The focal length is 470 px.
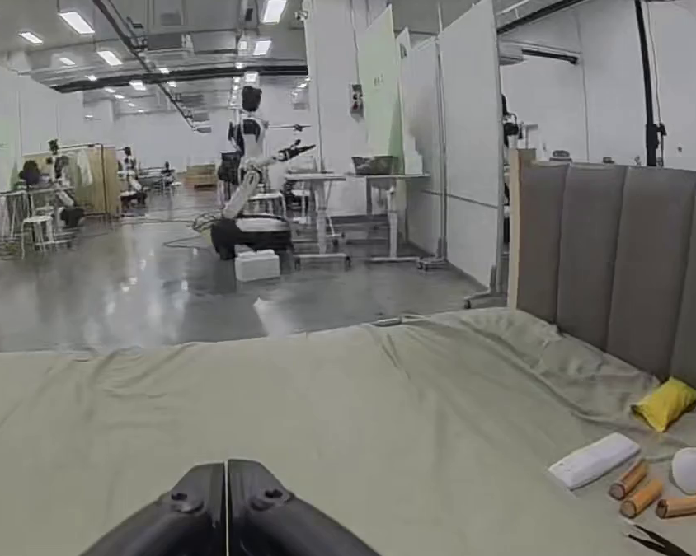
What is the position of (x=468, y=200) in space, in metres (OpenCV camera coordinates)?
(0.813, -0.500, 3.058)

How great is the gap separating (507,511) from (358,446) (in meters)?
0.213

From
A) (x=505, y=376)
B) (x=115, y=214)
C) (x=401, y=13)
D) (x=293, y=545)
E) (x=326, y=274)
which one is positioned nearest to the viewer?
(x=293, y=545)

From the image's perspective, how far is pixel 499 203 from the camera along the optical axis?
8.642 feet

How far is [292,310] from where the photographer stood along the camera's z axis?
2.769 m

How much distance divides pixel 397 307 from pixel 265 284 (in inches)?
41.48

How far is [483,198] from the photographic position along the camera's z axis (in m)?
2.841

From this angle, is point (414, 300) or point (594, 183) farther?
point (414, 300)

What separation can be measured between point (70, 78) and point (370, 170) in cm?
542.3

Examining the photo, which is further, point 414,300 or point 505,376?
point 414,300

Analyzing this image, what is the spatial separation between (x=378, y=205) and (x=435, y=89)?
5.839ft

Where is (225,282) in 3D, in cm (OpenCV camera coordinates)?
(-90.6, 3.9, 340.4)

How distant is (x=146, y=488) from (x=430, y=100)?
11.772 ft

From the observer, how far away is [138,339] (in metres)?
2.277

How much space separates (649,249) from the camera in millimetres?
715

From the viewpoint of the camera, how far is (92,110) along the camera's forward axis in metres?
6.122

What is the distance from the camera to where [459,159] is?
10.320 ft

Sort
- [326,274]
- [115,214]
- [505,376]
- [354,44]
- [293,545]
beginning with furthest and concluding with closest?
[115,214]
[354,44]
[326,274]
[505,376]
[293,545]

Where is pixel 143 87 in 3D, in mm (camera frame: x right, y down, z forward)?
(-3016, -2942, 6261)

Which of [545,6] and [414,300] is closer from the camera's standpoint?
[414,300]

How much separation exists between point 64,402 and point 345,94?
562.5 centimetres

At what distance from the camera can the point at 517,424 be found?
63.4 centimetres

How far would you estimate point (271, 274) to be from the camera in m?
3.419
